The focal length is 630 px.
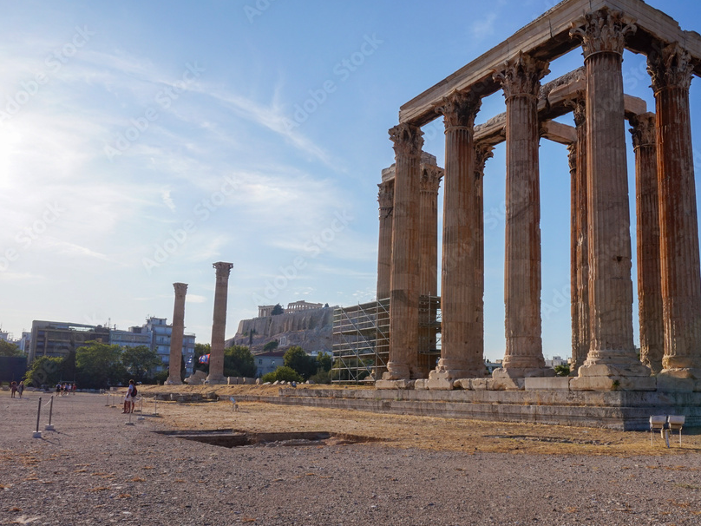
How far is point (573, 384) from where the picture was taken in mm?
19768

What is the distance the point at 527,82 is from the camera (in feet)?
83.4

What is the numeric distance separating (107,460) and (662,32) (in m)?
24.4

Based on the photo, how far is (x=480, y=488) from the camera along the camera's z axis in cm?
791

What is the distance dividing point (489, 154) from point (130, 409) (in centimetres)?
2315

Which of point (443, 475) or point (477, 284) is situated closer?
point (443, 475)

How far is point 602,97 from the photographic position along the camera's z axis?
70.2 feet

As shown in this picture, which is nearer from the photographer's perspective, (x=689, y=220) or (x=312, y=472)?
(x=312, y=472)

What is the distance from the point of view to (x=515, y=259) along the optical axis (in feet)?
80.1

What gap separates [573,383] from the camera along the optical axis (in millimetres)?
19798

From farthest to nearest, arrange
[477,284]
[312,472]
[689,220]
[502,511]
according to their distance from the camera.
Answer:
1. [477,284]
2. [689,220]
3. [312,472]
4. [502,511]

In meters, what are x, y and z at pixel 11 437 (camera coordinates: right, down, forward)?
(-7.23, 3.74, 13.85)

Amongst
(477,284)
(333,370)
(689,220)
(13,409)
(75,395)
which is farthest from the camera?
(75,395)

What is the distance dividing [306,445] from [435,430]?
16.9 feet

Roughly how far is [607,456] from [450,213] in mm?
18005

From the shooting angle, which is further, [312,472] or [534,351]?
[534,351]

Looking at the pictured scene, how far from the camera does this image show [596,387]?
62.4 feet

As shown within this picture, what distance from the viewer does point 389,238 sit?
42782 mm

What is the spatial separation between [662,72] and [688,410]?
13.7 metres

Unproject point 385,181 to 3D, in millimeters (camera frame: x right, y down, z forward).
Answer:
(2469, -5647, 43541)

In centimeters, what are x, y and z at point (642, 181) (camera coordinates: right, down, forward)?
(1371, -381, 2875)

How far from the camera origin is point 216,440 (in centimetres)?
1406

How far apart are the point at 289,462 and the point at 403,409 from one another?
1638cm
